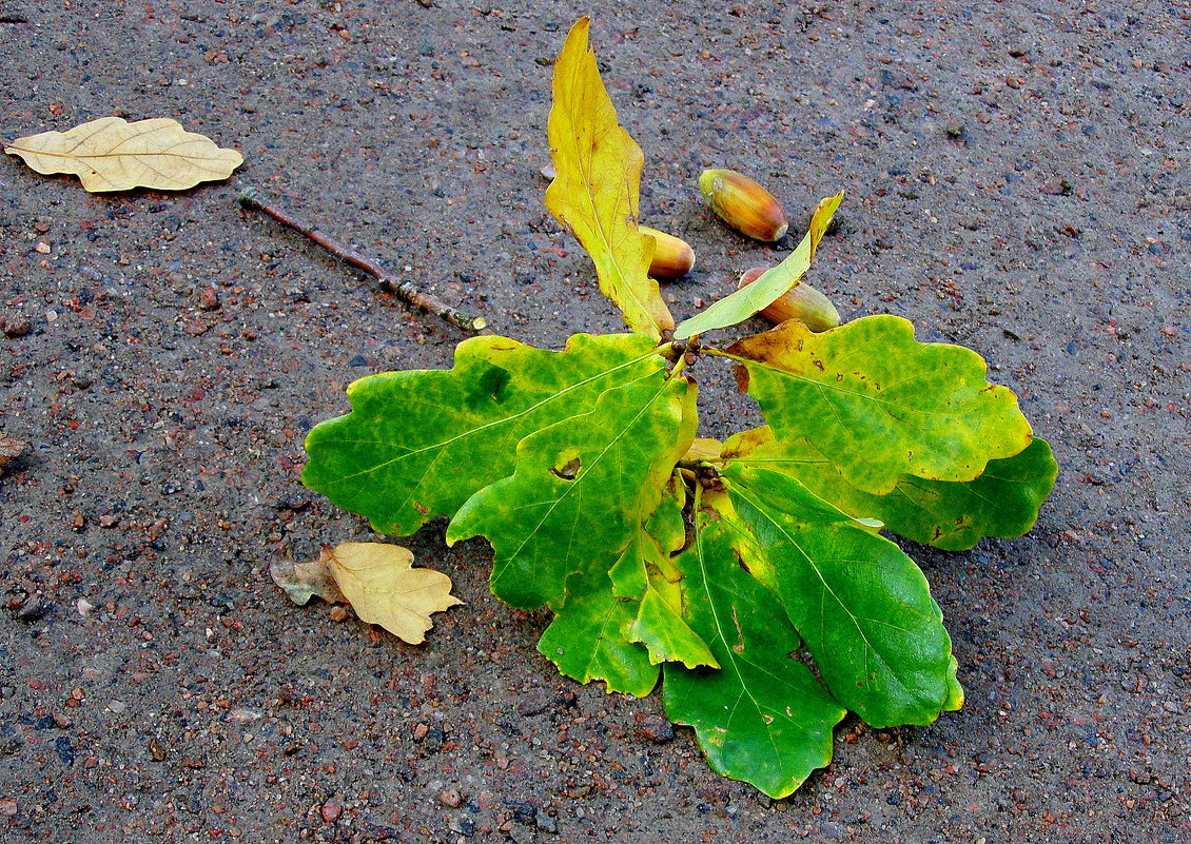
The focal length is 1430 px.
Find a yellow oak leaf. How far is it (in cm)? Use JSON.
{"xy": [601, 187], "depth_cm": 32.1}
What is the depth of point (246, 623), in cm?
31.7
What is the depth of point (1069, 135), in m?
0.473
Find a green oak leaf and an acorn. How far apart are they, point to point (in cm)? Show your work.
Green oak leaf: pixel (460, 424), depth: about 31.1 cm
Acorn: pixel (796, 303), depth: about 39.1 cm
Offset across the image: about 9.1 cm
Depth offset = 39.1 - 31.1 = 8.0 cm
Distance = sqrt(offset across the image^2 + depth offset^2) = sqrt(9.1^2 + 8.0^2) = 12.1 cm
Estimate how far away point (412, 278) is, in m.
0.395
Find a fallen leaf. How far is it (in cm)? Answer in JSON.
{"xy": [372, 585], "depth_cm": 32.2}
